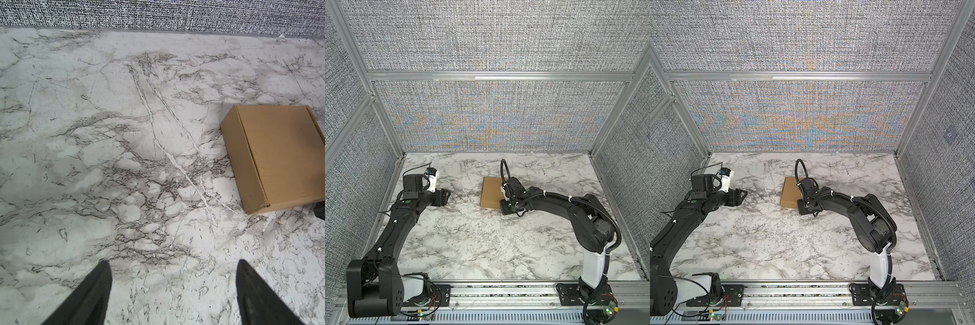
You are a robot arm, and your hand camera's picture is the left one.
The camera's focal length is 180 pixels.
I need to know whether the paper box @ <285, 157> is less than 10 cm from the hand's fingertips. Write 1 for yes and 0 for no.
0

